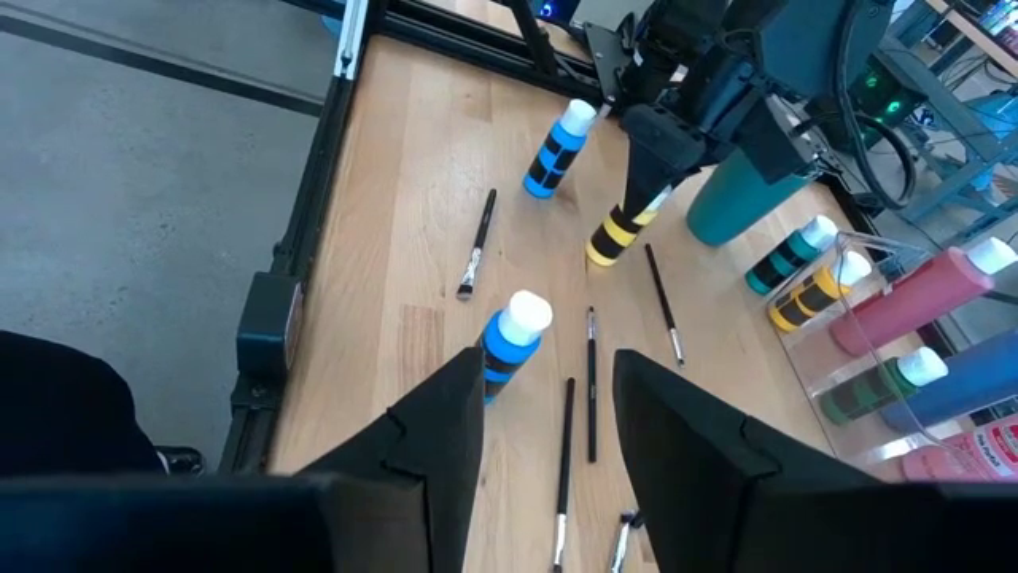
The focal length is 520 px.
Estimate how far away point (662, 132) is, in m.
0.34
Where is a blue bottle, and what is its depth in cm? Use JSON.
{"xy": [567, 137], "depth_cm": 47.3}
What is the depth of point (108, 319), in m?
1.06
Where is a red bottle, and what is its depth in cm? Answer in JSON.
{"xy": [951, 279], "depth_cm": 47.2}
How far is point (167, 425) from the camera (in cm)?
98.5
